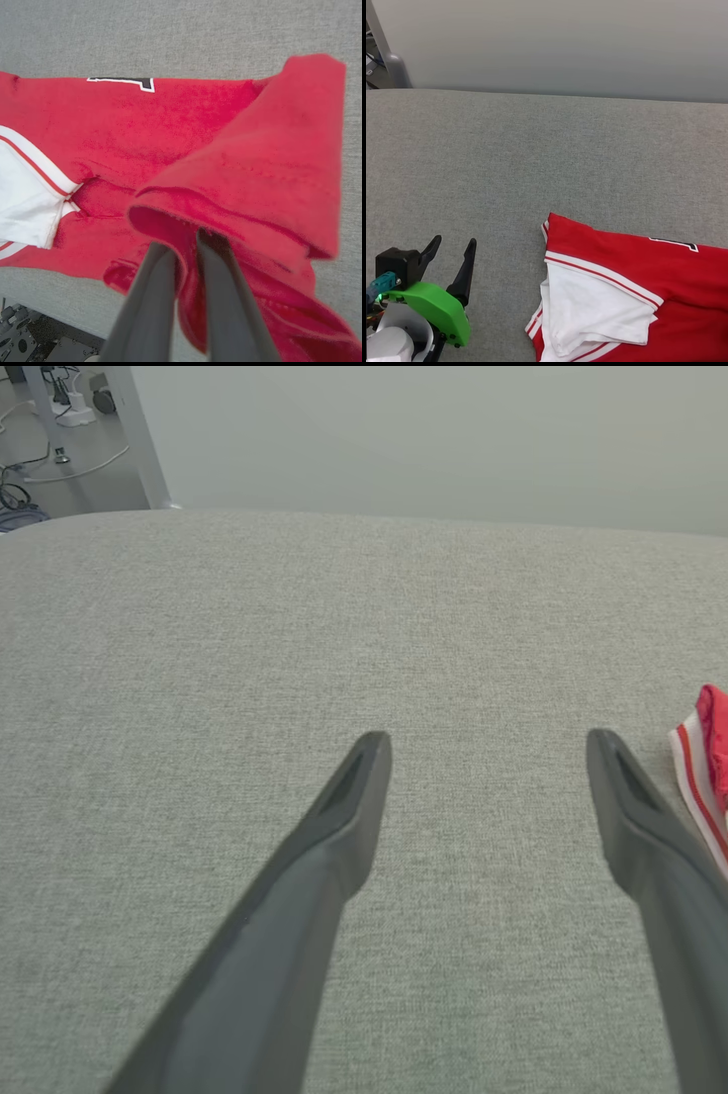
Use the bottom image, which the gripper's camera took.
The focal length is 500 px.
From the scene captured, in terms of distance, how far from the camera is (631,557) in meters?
0.34

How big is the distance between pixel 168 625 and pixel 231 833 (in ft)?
0.47

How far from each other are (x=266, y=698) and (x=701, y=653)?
24.0 centimetres

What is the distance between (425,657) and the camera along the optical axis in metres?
0.26

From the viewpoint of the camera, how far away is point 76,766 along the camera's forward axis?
23.7cm

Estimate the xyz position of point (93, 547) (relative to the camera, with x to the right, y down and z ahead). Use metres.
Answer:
(-0.183, -0.127, 0.373)

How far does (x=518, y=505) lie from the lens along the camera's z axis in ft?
1.95

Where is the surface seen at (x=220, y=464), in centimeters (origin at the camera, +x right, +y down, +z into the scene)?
(-17.1, -32.0, 62.2)

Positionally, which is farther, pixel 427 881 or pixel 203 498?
pixel 203 498

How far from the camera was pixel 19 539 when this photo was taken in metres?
0.41

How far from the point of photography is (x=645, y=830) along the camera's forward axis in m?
0.07

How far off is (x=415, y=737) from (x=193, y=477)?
1.858 ft

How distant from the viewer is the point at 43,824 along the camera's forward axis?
22.0 cm

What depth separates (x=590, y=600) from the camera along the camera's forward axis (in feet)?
0.96

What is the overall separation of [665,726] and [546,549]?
0.19 m

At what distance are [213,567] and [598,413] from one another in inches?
18.41

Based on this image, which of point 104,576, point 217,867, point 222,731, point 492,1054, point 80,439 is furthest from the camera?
point 80,439

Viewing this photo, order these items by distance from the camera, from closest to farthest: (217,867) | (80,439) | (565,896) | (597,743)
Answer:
(597,743)
(565,896)
(217,867)
(80,439)

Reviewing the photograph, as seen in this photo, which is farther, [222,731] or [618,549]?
[618,549]

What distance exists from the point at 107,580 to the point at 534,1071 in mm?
347

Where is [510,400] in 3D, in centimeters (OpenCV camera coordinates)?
(15.9, -36.7, 51.0)

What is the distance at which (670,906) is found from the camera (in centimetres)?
6.2

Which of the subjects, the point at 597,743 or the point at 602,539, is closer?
the point at 597,743
